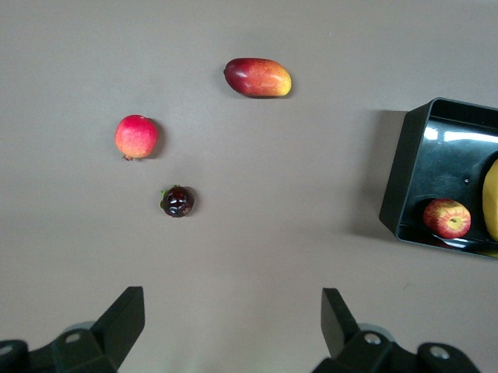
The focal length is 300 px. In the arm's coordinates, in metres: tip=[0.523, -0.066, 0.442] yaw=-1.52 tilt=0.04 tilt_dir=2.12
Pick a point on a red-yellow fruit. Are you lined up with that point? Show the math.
Red-yellow fruit: at (253, 77)
Where the gripper would land: (254, 196)
Offset right in the picture ≈ 0.004 m
Offset up in the picture ≈ 0.217 m
Picture right, in the arm's axes = (cos(yaw), sin(yaw)) = (cos(-1.52), sin(-1.52)) = (0.051, -0.999)
Picture up, in the arm's axes = (-sin(yaw), cos(yaw)) = (0.999, 0.051)
Move = offset right × picture right + offset up × picture up = 0.004 × (0.051, -0.999) + 0.217 × (0.999, 0.051) = (0.217, 0.007) m
Goal = tip + move = (0.523, -0.066) + (0.217, 0.007) = (0.740, -0.059) m
Length of the move = √(0.217² + 0.007²) = 0.217 m
Lined up (within 0.02 m)? 0.217 ≥ 0.02, so no
